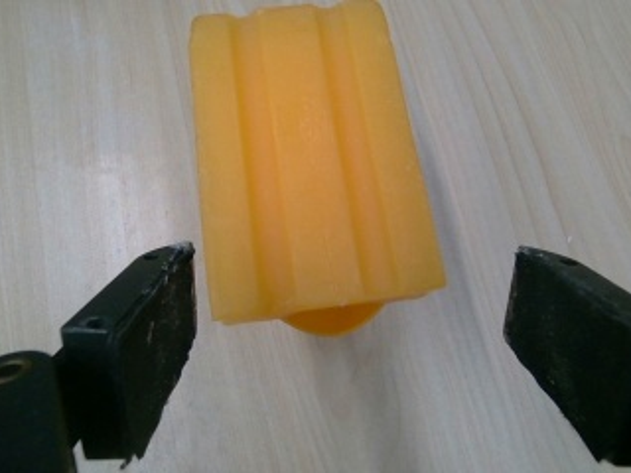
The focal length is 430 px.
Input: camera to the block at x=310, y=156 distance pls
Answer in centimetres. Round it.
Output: About 14 cm from the camera.
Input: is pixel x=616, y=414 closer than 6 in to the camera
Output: Yes
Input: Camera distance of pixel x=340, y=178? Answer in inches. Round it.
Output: Approximately 5 in.
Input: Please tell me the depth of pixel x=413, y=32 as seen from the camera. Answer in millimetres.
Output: Maybe 249 mm.
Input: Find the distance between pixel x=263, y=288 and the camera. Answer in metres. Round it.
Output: Roughly 0.13 m.
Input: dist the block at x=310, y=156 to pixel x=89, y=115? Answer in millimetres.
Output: Approximately 160 mm.
